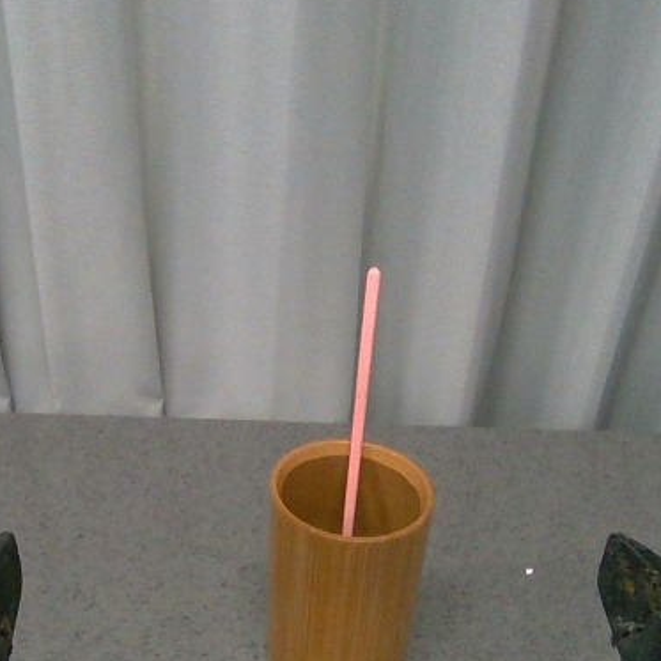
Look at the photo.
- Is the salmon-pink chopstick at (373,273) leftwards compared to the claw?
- no
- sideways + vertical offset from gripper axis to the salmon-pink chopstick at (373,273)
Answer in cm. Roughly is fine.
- right 6cm, down 6cm
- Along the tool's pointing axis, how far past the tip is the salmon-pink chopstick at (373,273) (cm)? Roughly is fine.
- about 28cm
